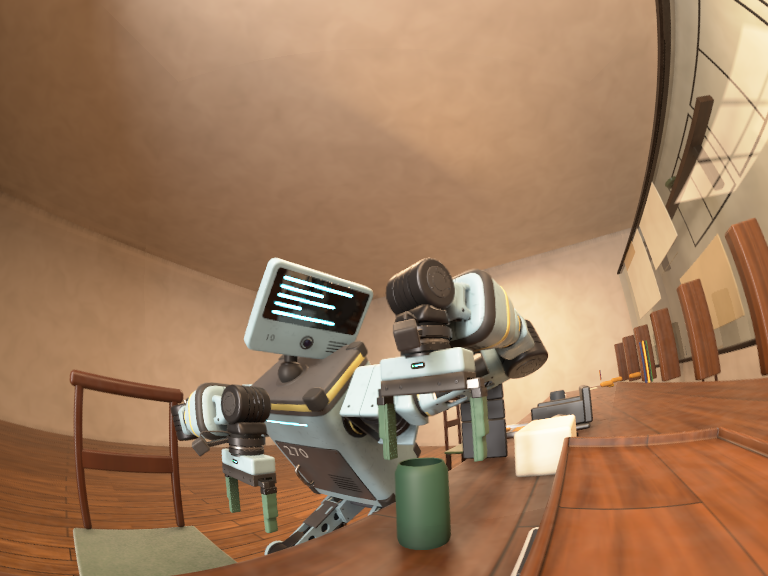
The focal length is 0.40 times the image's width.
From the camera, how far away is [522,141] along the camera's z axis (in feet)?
8.79

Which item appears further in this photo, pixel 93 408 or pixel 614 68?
pixel 93 408

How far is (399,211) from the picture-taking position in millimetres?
3858

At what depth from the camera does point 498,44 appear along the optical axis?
1700 mm

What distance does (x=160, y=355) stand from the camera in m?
4.09

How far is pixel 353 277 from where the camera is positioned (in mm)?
5774

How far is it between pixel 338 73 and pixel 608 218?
176.94 inches

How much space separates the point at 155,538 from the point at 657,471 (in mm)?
1152

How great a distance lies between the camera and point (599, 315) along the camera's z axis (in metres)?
4.20

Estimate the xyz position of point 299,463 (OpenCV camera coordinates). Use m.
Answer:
(-0.257, 0.534, 0.798)

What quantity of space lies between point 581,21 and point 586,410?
2.65 metres

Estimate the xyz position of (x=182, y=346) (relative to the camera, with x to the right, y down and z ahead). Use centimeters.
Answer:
(-354.6, 102.9, 449.4)

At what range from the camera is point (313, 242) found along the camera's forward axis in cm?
447.5

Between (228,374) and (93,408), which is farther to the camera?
(228,374)

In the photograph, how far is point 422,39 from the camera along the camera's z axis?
1.72m

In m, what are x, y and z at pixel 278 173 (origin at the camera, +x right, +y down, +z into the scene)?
(-1.149, -1.247, 3.029)

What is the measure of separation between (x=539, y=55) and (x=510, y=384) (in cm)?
476.5

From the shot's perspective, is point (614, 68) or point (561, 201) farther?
point (561, 201)

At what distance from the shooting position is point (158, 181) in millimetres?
2783

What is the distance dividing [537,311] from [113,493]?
6.11 metres

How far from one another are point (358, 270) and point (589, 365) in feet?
14.31

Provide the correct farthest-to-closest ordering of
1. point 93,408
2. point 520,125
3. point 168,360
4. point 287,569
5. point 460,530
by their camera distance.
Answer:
point 168,360, point 93,408, point 520,125, point 460,530, point 287,569

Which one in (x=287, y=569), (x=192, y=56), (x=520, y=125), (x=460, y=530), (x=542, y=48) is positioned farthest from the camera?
(x=520, y=125)
